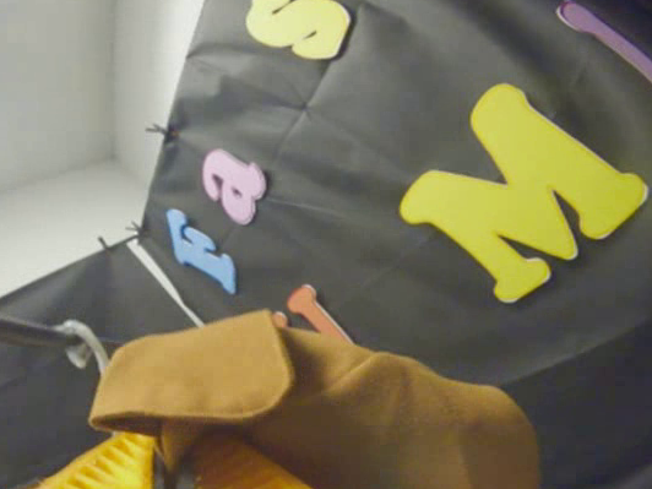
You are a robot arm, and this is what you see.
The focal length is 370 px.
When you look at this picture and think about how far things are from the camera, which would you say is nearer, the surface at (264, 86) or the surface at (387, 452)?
The surface at (387, 452) is closer to the camera.
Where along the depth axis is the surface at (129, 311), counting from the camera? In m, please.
Looks like 1.135 metres.
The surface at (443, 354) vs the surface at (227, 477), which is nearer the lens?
The surface at (227, 477), I think.
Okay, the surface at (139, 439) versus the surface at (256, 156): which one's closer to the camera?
The surface at (139, 439) is closest.
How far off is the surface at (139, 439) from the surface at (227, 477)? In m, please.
~0.036 metres
